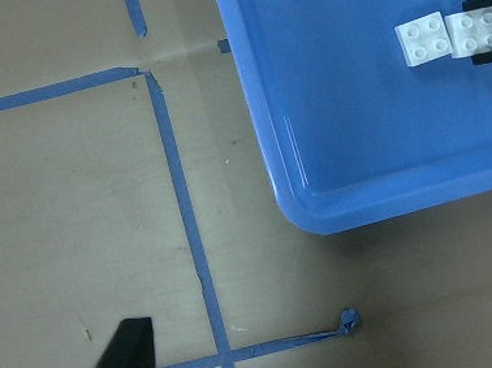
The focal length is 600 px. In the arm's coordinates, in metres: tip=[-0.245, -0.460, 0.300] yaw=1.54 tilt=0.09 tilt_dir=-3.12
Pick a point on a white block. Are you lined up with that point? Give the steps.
White block: pixel (423, 38)
Spot straight below the gripper: (316, 170)
Offset right in the picture ≈ 0.080 m
Offset up in the picture ≈ 0.100 m
Picture right, in the arm's axes = (cos(yaw), sin(yaw)) = (cos(1.54), sin(1.54)) = (0.031, 1.000)
Picture up, in the arm's axes = (-sin(yaw), cos(yaw)) = (-1.000, 0.031)
Move = offset right · picture right + offset up · picture up = 0.080 · (0.031, 1.000) + 0.100 · (-1.000, 0.031) = (-0.098, 0.083) m
Target = tip + move = (-0.245, -0.460) + (-0.098, 0.083) = (-0.343, -0.377) m
Length of the move = √((-0.098)² + 0.083²) = 0.128 m
Lined up (within 0.02 m)? 0.128 ≥ 0.02, so no
